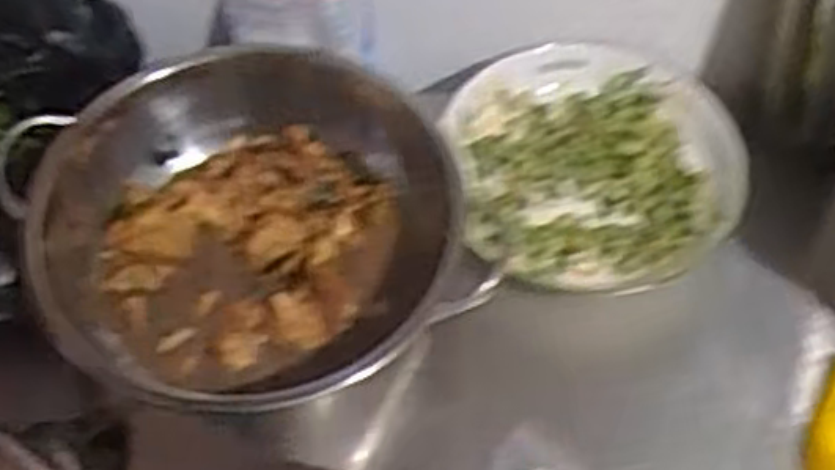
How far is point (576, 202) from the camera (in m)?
0.719
